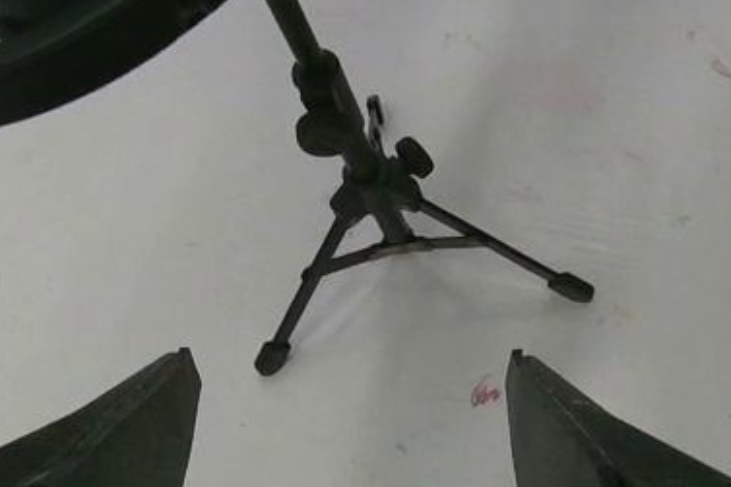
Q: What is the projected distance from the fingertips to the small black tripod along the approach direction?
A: Approximately 17.8 cm
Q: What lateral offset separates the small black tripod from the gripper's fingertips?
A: Right by 0.5 cm
